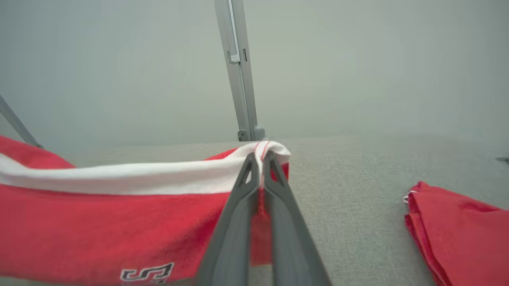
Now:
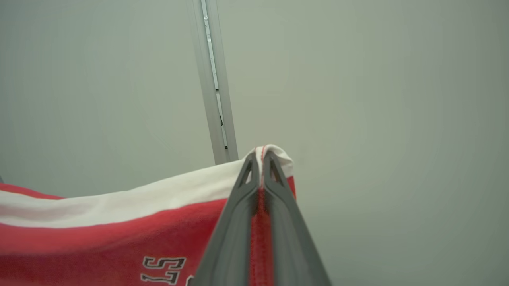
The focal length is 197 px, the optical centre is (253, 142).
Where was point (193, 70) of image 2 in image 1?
out of view
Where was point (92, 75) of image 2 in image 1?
out of view
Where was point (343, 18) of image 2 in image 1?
out of view
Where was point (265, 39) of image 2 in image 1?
out of view
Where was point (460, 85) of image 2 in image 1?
out of view
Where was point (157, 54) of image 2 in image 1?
out of view
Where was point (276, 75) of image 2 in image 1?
out of view
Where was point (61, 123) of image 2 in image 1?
out of view
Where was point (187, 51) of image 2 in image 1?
out of view
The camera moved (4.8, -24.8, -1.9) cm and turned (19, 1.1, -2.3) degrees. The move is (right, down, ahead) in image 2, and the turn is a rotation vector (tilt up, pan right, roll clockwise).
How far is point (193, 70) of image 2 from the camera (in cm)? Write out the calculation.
In image 1: out of view, so can't triangulate
Estimated depth ≈ 49.3 cm
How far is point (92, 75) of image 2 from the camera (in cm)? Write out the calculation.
In image 1: out of view, so can't triangulate
Estimated depth ≈ 52.7 cm
